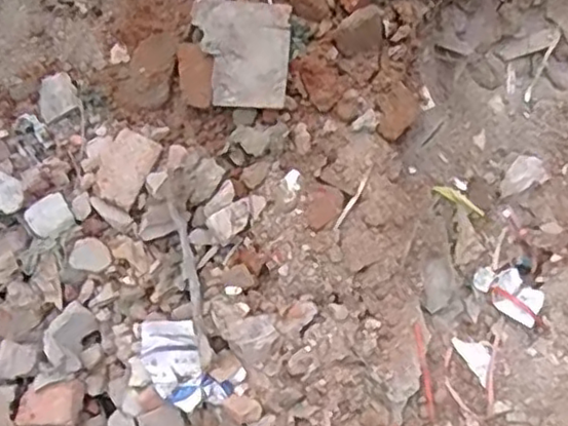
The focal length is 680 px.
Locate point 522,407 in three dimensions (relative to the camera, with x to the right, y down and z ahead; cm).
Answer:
(46.2, 37.6, 133.3)

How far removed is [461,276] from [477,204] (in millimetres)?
153

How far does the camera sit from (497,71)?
4.705 feet

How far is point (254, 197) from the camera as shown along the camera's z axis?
4.015 feet

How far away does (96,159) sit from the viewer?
4.251ft

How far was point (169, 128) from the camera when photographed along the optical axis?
4.324ft

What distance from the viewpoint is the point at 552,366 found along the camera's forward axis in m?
1.357

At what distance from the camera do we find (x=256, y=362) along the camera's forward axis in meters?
1.197

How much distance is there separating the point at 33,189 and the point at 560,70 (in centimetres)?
109.8

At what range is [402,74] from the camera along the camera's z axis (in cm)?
125.1

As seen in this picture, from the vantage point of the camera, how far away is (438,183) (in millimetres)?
1349

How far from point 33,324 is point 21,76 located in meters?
0.485

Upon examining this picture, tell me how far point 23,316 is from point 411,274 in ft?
2.430

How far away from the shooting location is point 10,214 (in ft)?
4.232

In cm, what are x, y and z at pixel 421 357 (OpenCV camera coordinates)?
(25.3, 26.6, 126.0)

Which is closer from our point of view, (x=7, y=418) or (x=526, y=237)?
(x=7, y=418)

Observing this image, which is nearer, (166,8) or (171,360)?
(171,360)

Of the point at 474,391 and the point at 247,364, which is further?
the point at 474,391

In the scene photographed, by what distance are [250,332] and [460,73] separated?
0.696 m

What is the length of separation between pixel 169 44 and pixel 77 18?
0.235 m

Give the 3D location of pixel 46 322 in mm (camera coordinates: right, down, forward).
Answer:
(-437, 202, 1252)
